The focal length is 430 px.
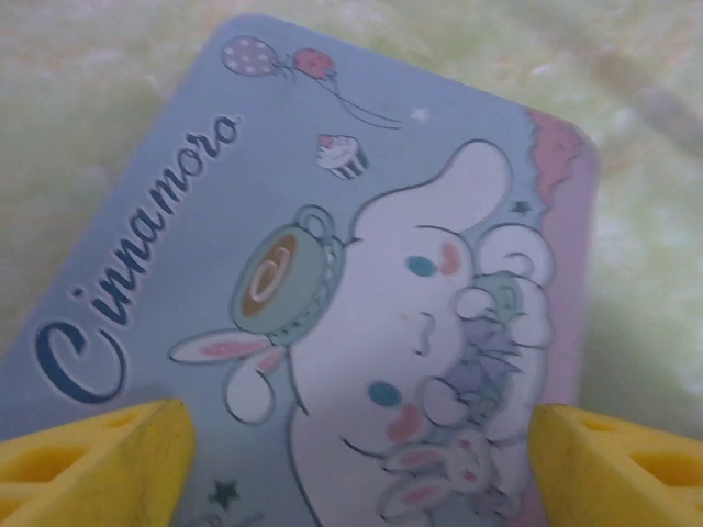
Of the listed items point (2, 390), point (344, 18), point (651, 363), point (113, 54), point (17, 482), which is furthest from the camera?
point (344, 18)

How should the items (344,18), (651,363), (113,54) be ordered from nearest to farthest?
(651,363), (113,54), (344,18)

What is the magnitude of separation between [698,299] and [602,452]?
0.627 feet

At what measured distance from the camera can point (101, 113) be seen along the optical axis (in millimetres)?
205

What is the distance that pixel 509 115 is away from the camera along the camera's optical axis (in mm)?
137

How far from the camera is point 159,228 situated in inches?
4.26

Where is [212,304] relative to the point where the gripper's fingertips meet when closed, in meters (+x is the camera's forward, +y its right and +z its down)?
(0.009, -0.035, -0.020)

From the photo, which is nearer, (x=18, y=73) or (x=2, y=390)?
(x=2, y=390)

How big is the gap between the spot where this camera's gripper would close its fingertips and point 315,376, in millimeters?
12

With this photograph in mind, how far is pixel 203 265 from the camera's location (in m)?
0.107

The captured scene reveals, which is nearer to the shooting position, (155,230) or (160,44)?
(155,230)

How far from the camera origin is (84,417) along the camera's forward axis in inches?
3.61

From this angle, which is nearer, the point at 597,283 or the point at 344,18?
the point at 597,283

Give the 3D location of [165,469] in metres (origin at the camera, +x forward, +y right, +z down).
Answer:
(0.085, -0.037, 0.041)

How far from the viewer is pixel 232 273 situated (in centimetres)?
10.7

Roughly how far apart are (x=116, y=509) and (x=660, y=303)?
232 millimetres

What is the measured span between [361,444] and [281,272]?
45 mm

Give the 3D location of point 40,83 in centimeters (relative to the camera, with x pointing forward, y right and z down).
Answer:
(20.7, -15.1, -8.7)

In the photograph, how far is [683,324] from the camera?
203mm

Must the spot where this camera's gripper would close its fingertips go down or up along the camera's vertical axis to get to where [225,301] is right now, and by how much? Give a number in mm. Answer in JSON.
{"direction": "up", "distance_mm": 21}

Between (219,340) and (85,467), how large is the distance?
1.57 inches

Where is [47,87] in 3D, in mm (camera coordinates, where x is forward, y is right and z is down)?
(207, -147, -85)

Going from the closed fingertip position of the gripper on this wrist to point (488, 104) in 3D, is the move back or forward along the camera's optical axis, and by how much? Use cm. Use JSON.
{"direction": "forward", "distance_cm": 4.2}

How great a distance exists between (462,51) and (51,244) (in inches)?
9.26

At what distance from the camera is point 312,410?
0.099 metres

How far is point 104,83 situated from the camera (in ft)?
0.693

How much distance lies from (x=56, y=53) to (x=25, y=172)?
0.230 feet
